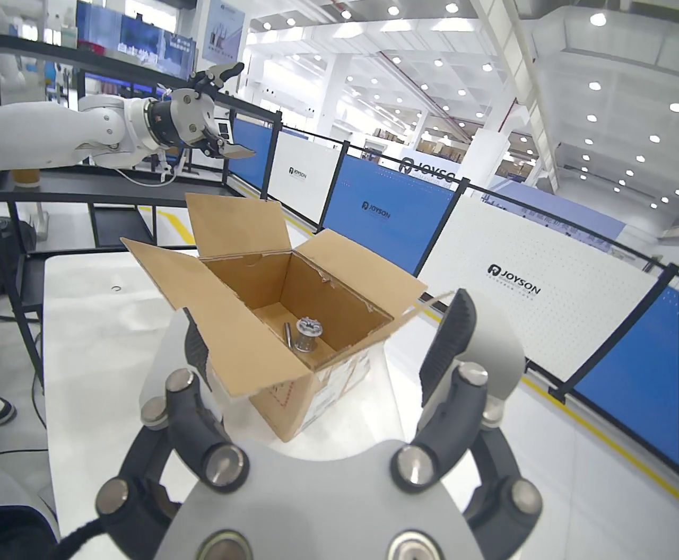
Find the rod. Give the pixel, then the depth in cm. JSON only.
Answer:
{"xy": [287, 333], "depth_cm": 56.6}

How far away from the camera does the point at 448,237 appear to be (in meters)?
2.179

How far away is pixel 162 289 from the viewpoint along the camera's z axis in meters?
0.302

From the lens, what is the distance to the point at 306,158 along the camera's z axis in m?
3.008

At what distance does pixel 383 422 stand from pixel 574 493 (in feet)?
4.951

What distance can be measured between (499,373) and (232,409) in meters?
0.419

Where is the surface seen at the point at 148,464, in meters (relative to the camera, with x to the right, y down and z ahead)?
(-0.051, 0.051, 0.071)

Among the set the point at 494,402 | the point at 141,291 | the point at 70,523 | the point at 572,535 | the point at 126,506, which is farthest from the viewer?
the point at 572,535

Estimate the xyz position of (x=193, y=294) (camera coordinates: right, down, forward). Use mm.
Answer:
(-175, 12, 330)

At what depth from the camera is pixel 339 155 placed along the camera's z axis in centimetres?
272.3

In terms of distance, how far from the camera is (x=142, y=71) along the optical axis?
1.975 feet

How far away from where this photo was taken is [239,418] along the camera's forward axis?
39.5 centimetres

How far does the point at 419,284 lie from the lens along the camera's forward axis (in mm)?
519

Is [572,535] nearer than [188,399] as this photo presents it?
No

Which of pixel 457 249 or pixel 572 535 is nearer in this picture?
pixel 572 535

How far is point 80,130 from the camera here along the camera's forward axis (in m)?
0.324

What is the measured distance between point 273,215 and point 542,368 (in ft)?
7.667

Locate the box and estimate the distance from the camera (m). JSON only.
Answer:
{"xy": [275, 296], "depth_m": 0.649}

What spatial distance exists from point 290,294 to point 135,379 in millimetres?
338
